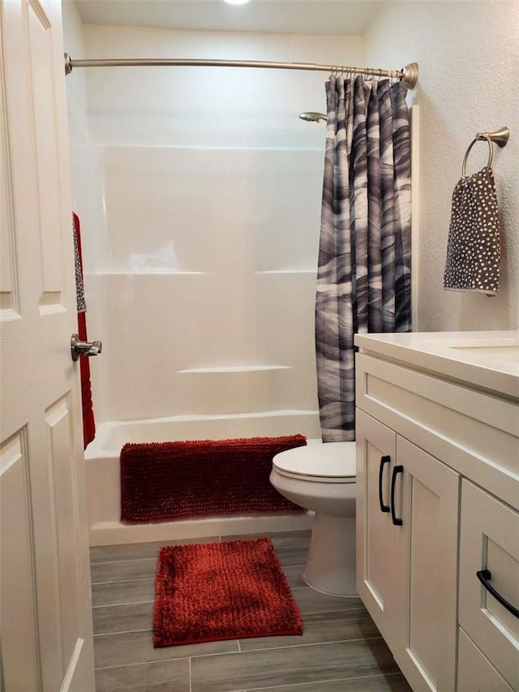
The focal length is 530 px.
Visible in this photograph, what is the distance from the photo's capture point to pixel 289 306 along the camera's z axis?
119 inches

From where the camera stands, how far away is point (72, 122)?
2.44 metres

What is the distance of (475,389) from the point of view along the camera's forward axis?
90 centimetres

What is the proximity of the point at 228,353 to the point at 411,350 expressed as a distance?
194cm

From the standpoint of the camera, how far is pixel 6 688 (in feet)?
2.36

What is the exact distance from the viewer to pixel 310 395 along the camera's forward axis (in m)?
3.04

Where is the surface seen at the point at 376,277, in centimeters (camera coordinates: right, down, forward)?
(48, -28, 215)

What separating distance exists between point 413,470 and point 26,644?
2.59ft

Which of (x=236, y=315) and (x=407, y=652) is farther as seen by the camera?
(x=236, y=315)

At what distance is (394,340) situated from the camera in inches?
52.2

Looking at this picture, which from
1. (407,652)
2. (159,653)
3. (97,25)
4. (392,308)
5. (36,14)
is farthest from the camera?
(97,25)

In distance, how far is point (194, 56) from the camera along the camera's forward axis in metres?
2.83

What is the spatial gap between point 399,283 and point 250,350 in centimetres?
110

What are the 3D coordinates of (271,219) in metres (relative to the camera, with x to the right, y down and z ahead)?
(0.07, -0.72, 3.01)

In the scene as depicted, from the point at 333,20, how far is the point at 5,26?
2.38 m

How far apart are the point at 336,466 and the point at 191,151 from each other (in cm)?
194

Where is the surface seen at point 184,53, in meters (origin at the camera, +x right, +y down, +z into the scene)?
(-0.40, -1.57, 2.81)

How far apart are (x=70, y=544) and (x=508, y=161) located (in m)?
1.53

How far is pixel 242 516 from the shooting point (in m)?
2.30

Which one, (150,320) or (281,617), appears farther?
(150,320)

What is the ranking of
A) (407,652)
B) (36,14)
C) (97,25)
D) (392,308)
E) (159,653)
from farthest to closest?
(97,25) > (392,308) > (159,653) > (407,652) > (36,14)

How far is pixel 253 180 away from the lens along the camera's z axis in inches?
117

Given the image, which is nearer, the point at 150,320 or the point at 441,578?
the point at 441,578
